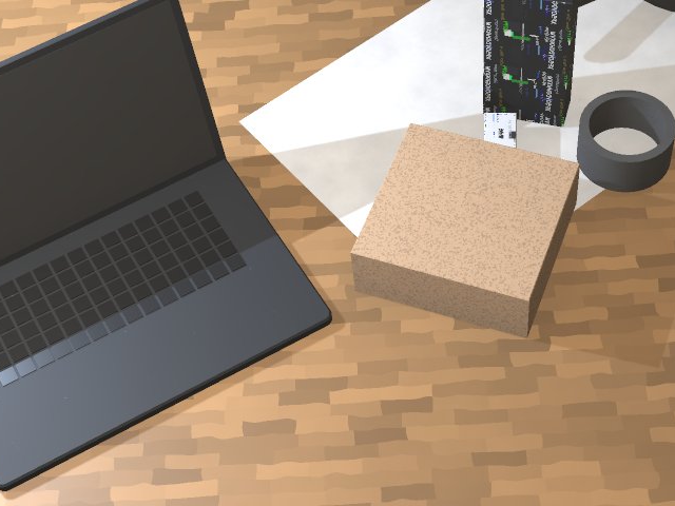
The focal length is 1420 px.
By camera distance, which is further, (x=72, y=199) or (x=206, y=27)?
(x=206, y=27)

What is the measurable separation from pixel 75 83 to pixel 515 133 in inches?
17.58

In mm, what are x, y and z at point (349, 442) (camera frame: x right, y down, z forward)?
(11, 173, 1299)

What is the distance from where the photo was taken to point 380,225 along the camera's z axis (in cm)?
135.7

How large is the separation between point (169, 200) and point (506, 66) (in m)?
0.37

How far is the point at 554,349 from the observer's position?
133.9 cm

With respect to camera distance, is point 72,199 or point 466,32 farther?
point 466,32

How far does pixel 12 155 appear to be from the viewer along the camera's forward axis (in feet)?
4.46

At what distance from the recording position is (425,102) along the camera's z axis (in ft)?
5.02

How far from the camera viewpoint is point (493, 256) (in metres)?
1.33

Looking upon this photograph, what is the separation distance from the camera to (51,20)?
64.92 inches

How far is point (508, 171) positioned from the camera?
1.38 meters

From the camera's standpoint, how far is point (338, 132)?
1.51 metres

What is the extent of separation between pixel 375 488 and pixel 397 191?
11.51 inches

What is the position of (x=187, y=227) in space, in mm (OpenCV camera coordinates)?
(-153, -26, 1442)

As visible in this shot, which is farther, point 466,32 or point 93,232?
point 466,32

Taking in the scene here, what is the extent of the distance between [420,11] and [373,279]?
391 mm

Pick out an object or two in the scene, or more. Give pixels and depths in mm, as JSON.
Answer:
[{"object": "laptop", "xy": [78, 238], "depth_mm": 1444}, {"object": "box", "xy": [466, 229], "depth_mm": 1346}]
